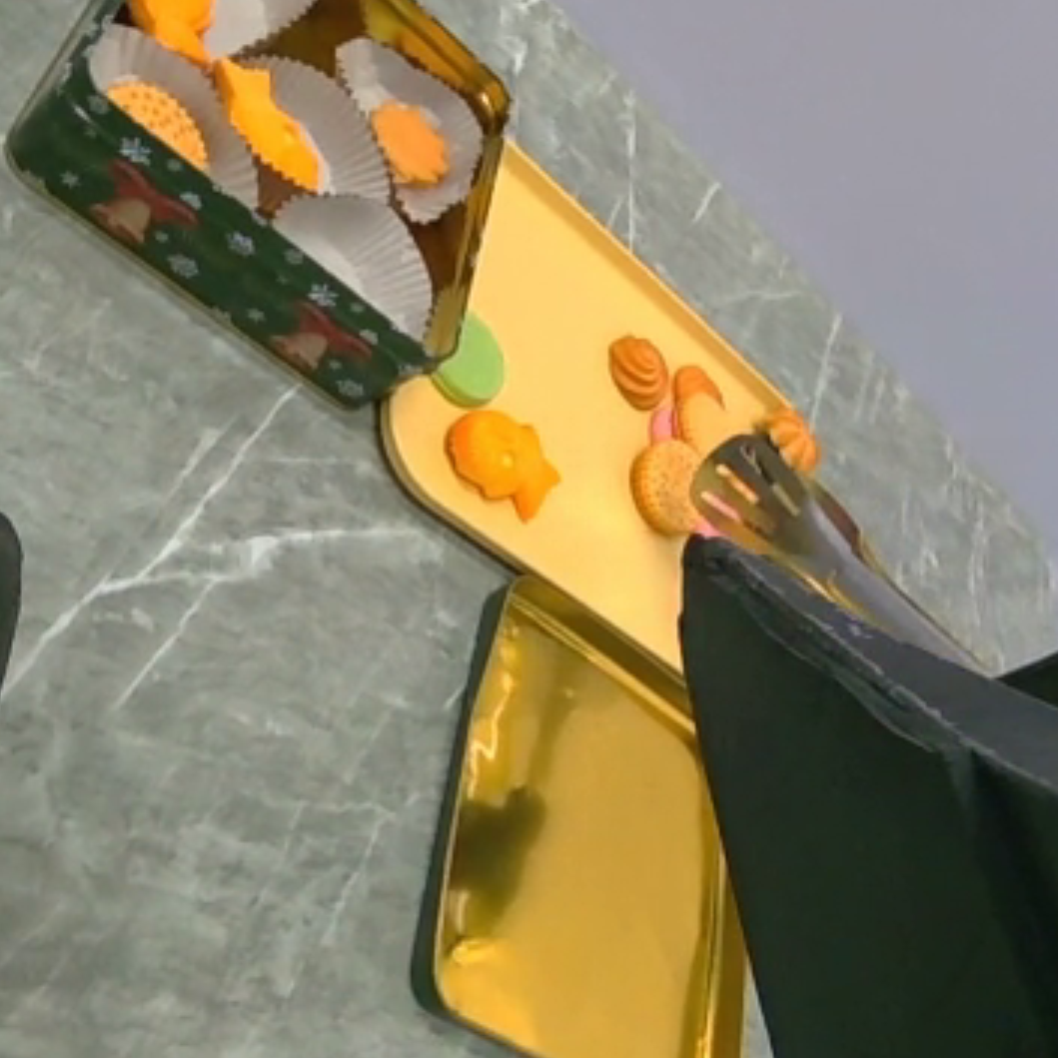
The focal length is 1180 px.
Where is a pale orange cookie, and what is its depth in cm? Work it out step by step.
Pixel: (666, 469)
Endpoints: (665, 442), (665, 534)
Size in the image = 534 − 442 = 92 px
Actual size ≈ 4.6 cm
Depth = focal length × actual size / size in the image = 1180 × 4.6 / 92 = 59.0 cm
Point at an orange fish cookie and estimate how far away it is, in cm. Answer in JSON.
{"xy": [499, 457], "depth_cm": 49.8}
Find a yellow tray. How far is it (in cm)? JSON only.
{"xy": [558, 289], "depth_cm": 60.3}
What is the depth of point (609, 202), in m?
0.675
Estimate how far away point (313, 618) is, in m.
0.423
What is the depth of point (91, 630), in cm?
36.2
